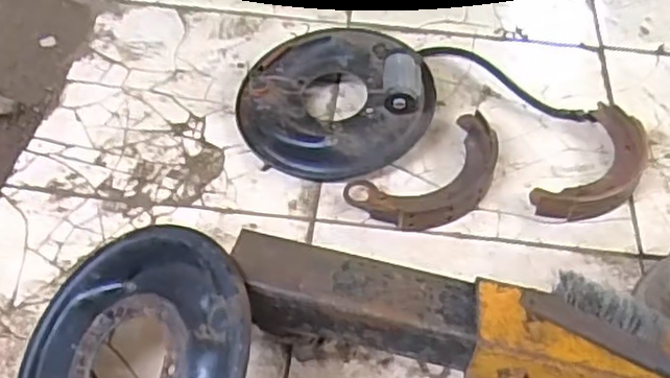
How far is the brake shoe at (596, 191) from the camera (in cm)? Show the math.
Opposite edges: (620, 107), (539, 215)
True span across the line of sight ≈ 17.8 cm
Span in the image = sqrt((620 - 539)^2 + (215 - 107)^2) = 135 px
Focal length ≈ 720 px
Distance from the camera = focal length * true span / span in the image = 720 * 17.8 / 135 = 94.9 cm
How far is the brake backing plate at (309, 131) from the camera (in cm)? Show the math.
Opposite edges: (236, 105), (436, 105)
True span across the line of sight ≈ 27.6 cm
Span in the image = 436 - 236 = 200 px
Distance from the camera = focal length * true span / span in the image = 720 * 27.6 / 200 = 99.4 cm
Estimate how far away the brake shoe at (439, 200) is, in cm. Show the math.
Opposite edges: (349, 204), (487, 122)
True span across the line of sight ≈ 20.9 cm
Span in the image = sqrt((487 - 349)^2 + (204 - 122)^2) = 161 px
Distance from the camera = focal length * true span / span in the image = 720 * 20.9 / 161 = 93.5 cm
